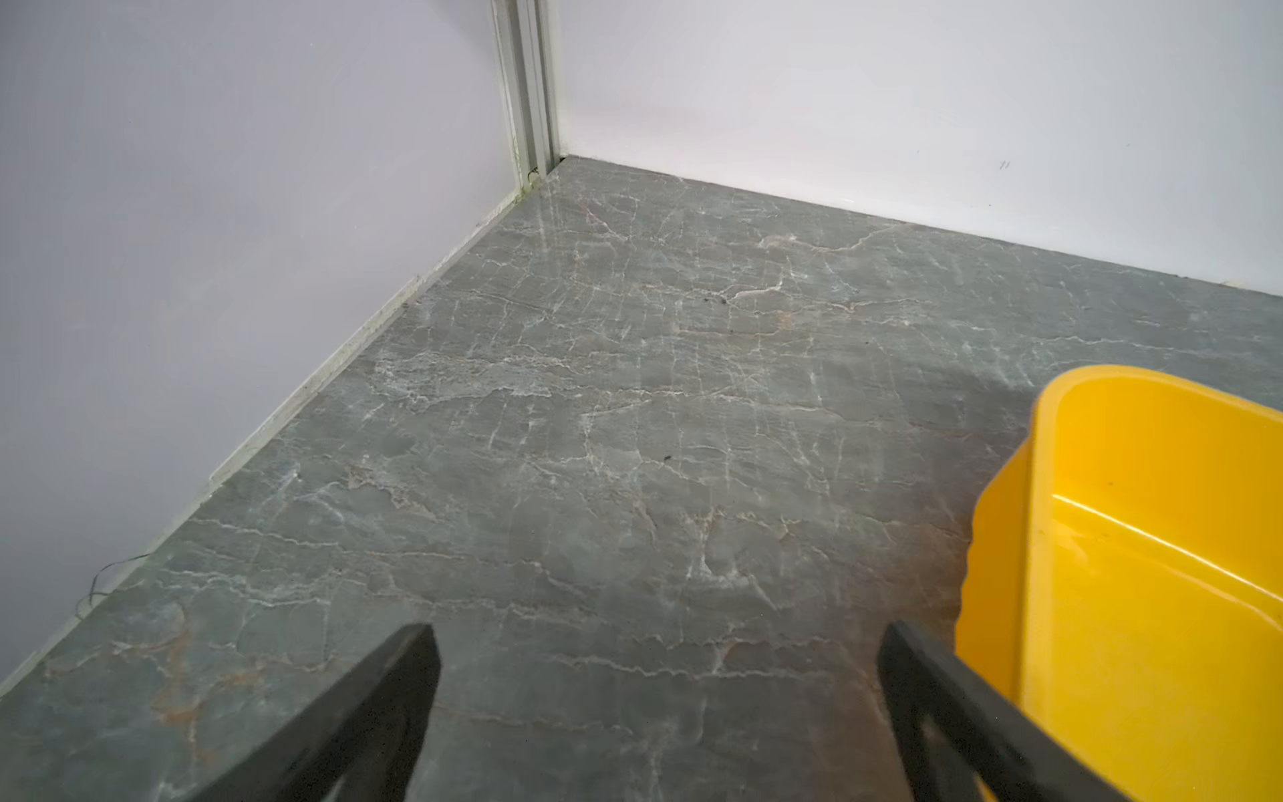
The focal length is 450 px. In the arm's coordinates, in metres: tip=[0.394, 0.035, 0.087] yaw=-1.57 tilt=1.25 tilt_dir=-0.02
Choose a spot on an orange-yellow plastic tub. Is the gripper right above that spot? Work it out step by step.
Orange-yellow plastic tub: pixel (1120, 625)
Spot straight below the gripper: (634, 731)
Gap right in the picture ≈ 0.182 m
Gap up in the picture ≈ 0.029 m
Picture right, in the arm's axes = (cos(yaw), sin(yaw)) = (cos(-1.57), sin(-1.57)) = (0.001, -1.000)
Picture up, in the arm's axes = (-sin(yaw), cos(yaw)) = (1.000, 0.001)
Move = gap right × picture right + gap up × picture up = 0.182 × (0.001, -1.000) + 0.029 × (1.000, 0.001) = (0.029, -0.182) m
Goal = tip + move = (0.394, 0.035) + (0.029, -0.182) = (0.423, -0.147) m
Length of the move = √(0.029² + (-0.182)²) = 0.184 m
Lined up (within 0.02 m)? 0.184 ≥ 0.02, so no
